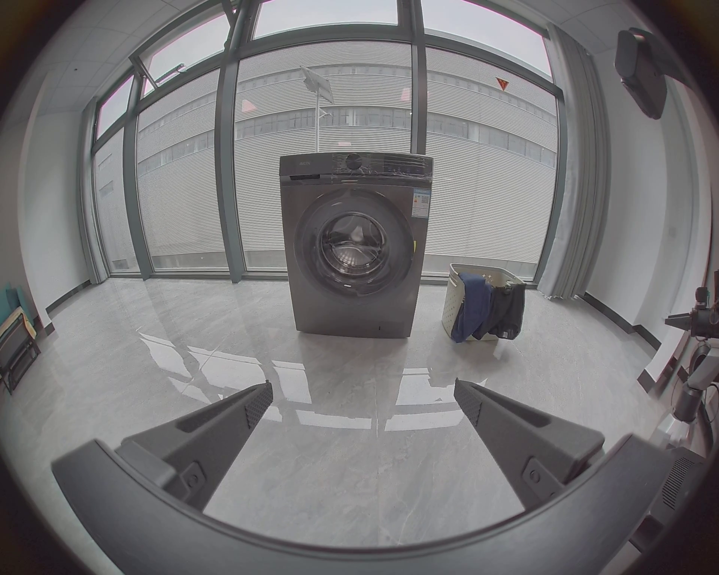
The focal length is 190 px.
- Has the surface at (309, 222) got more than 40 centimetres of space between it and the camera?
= Yes
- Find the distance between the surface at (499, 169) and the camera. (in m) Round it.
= 1.24
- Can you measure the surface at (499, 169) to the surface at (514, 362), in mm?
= 1484
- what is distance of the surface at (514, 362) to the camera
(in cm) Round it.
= 78
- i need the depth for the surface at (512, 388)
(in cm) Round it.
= 65
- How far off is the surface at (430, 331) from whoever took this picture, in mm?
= 1037
